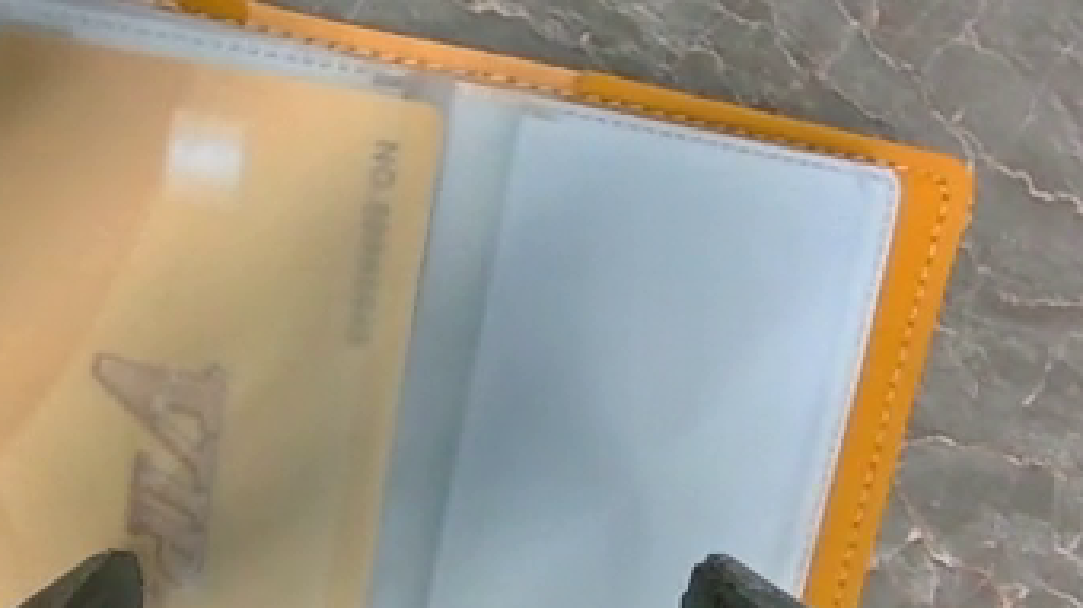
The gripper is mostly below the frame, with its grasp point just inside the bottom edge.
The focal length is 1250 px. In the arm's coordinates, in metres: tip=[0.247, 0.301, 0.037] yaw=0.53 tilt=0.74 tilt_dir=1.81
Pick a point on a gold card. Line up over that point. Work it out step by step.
Gold card: pixel (186, 240)
Where the gripper would land: (370, 543)
Gap right in the picture: about -0.023 m
Gap up in the picture: about 0.040 m
Picture right, in the arm's axes = (cos(yaw), sin(yaw)) = (cos(0.53), sin(0.53)) = (0.863, 0.506)
Picture up, in the arm's axes = (-sin(yaw), cos(yaw)) = (-0.506, 0.863)
Move = gap right * picture right + gap up * picture up = -0.023 * (0.863, 0.506) + 0.040 * (-0.506, 0.863) = (-0.040, 0.023) m
Target = tip + move = (0.247, 0.301) + (-0.040, 0.023) = (0.207, 0.324) m
Distance to move = sqrt((-0.040)^2 + 0.023^2) = 0.046 m
Lined up already (within 0.02 m)? 0.046 >= 0.02, so no
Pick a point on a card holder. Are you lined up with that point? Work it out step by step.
Card holder: pixel (654, 313)
Where the gripper would land: (370, 543)
Gap right in the picture: about 0.041 m
Gap up in the picture: about 0.030 m
Picture right, in the arm's axes = (cos(yaw), sin(yaw)) = (cos(0.53), sin(0.53)) = (0.863, 0.506)
Picture up, in the arm's axes = (-sin(yaw), cos(yaw)) = (-0.506, 0.863)
Move = gap right * picture right + gap up * picture up = 0.041 * (0.863, 0.506) + 0.030 * (-0.506, 0.863) = (0.020, 0.047) m
Target = tip + move = (0.247, 0.301) + (0.020, 0.047) = (0.267, 0.348) m
Distance to move = sqrt(0.020^2 + 0.047^2) = 0.051 m
Lined up (within 0.02 m)? 0.051 >= 0.02, so no
